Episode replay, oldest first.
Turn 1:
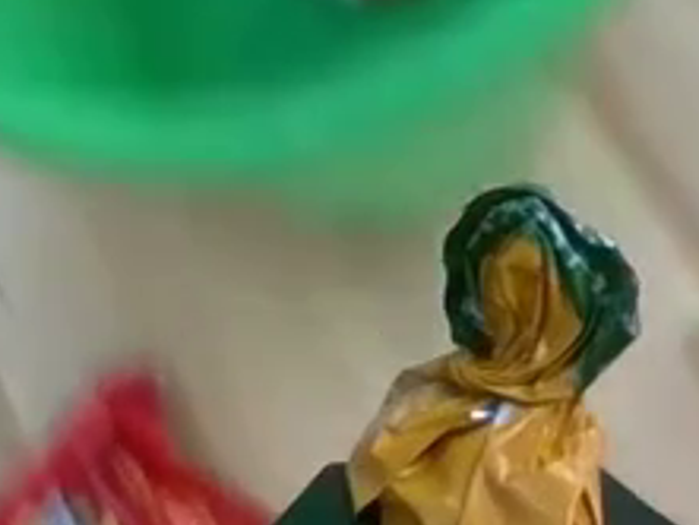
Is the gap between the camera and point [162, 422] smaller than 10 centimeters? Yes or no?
No
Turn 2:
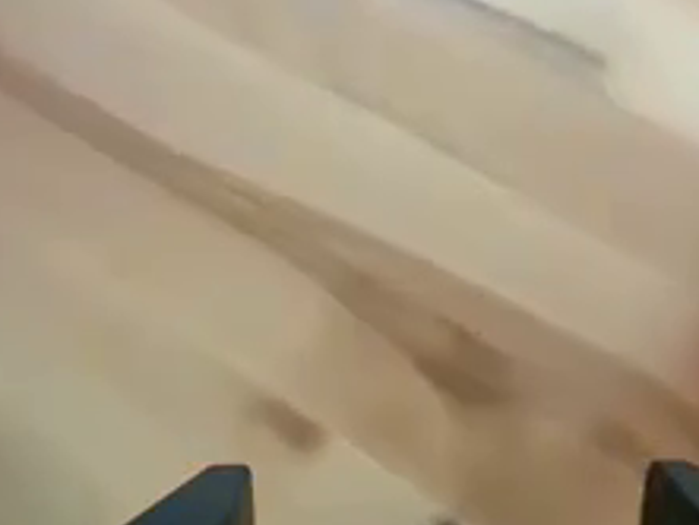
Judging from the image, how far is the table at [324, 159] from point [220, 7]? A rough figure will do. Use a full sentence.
The distance of the table at [324, 159] from point [220, 7] is about 7 centimeters.
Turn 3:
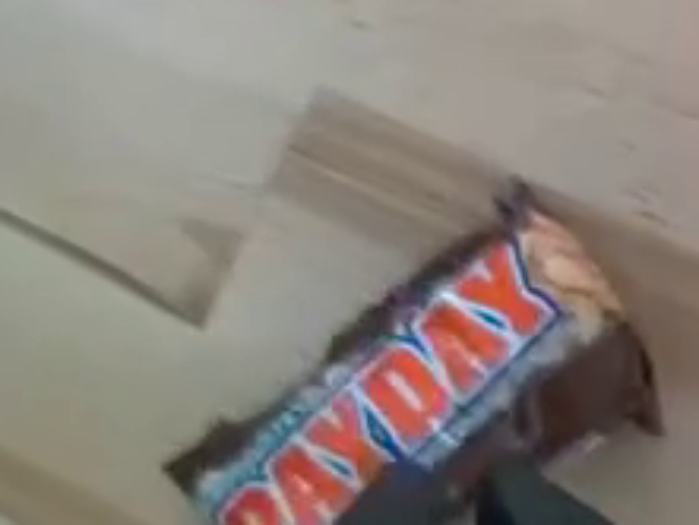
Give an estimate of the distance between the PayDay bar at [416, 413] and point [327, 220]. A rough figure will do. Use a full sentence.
A straight line from the PayDay bar at [416, 413] to point [327, 220] would be 4 centimeters long.
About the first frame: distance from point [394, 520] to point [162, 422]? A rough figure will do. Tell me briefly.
Straight-line distance, point [394, 520] to point [162, 422]: 20 centimeters.
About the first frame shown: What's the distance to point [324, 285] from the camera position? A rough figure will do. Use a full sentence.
The distance from the camera to point [324, 285] comes out to 28 centimeters.
